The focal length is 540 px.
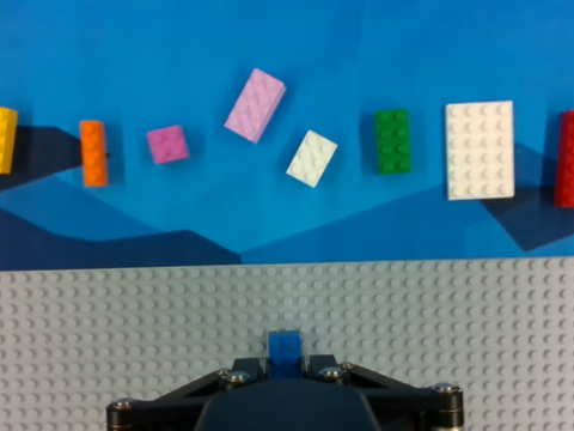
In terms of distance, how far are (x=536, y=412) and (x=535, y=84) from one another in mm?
172

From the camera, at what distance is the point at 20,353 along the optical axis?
0.287 m

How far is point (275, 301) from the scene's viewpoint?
0.282 metres

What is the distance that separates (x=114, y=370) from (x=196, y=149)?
0.410 feet

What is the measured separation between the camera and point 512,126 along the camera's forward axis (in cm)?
27.5

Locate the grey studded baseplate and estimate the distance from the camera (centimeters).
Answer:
(501, 347), 28.5 centimeters

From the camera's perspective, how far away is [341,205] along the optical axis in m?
0.281

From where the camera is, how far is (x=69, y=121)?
279mm

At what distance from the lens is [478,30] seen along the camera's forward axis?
0.274 metres

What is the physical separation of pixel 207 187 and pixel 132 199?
40 millimetres

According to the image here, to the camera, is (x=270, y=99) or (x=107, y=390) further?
(x=107, y=390)

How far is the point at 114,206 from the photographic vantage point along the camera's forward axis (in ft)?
0.923

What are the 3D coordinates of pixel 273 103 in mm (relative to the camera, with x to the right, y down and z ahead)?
(-7, -55, 269)

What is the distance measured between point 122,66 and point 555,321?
0.260m

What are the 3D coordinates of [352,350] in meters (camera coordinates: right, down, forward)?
(0.034, 0.071, 0.284)

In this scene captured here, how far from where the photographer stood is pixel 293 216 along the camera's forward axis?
0.281 m
